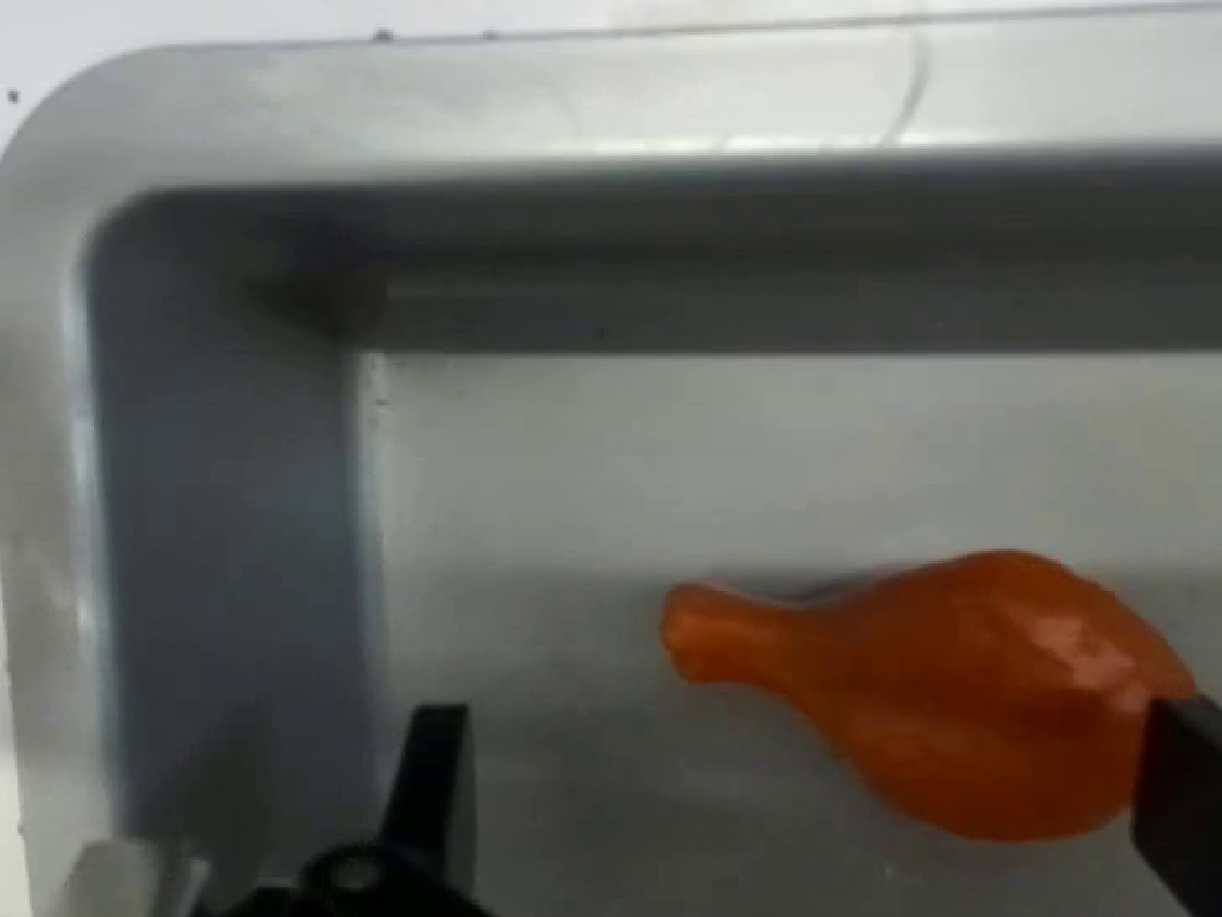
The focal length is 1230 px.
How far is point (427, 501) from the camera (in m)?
0.213
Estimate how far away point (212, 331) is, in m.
0.176
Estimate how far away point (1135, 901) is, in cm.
20.3
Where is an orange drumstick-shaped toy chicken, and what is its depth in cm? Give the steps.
Position in the image: (974, 674)
Opposite edges: (856, 766), (987, 553)
Size in the image = sqrt((987 - 856)^2 + (766 - 553)^2) = 250 px
Physical size ≈ 3.5 cm
Distance = focal length * physical size / size in the image = 1230 * 3.5 / 250 = 17.2 cm
